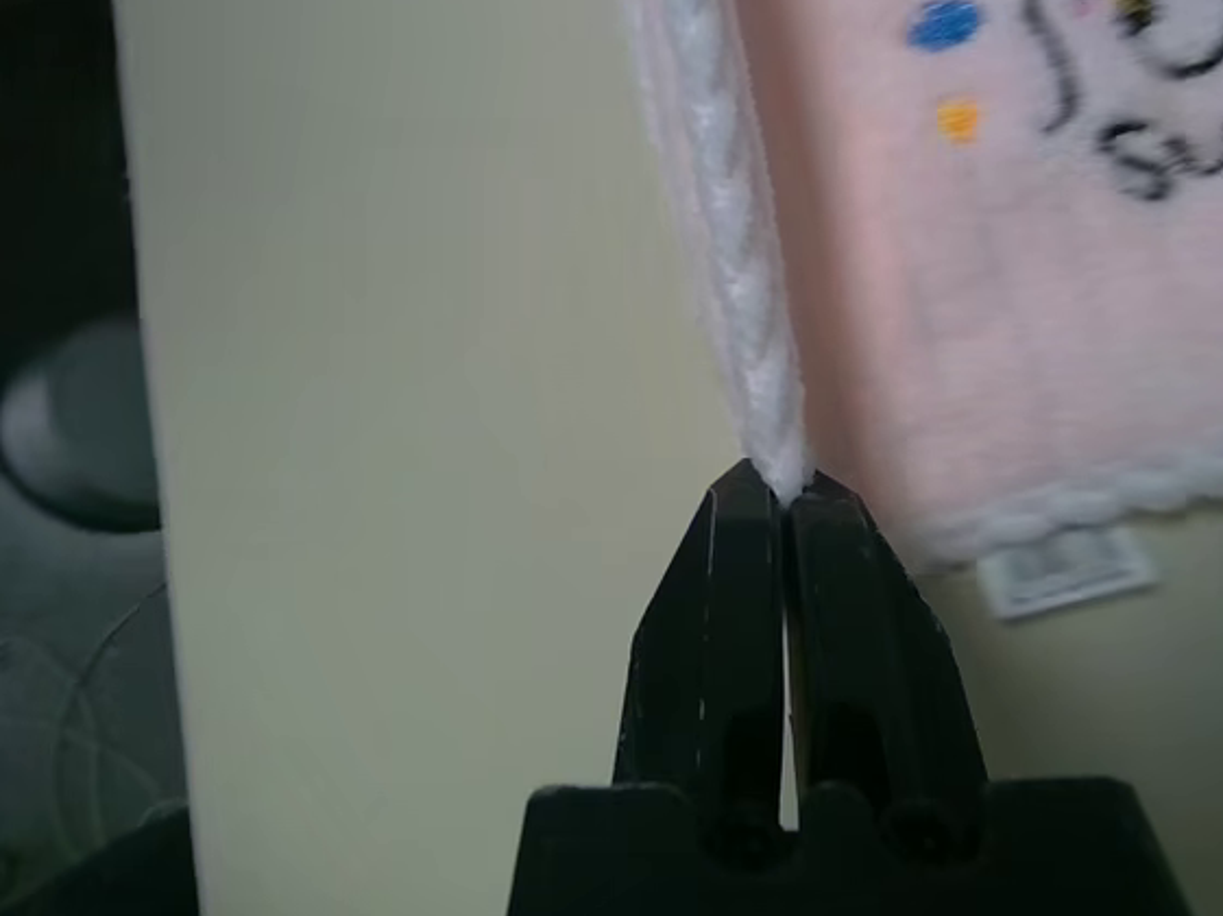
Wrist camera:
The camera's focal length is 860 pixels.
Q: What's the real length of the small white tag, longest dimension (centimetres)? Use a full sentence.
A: Physically, the small white tag is about 2.5 cm in length.
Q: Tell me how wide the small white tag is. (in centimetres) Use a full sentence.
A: In reality, the small white tag is 1.1 cm wide.
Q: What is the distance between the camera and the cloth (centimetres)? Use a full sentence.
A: The cloth is at a depth of 13.8 cm.
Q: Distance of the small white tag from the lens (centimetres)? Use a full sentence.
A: The range from the camera to the small white tag is 13.5 cm.
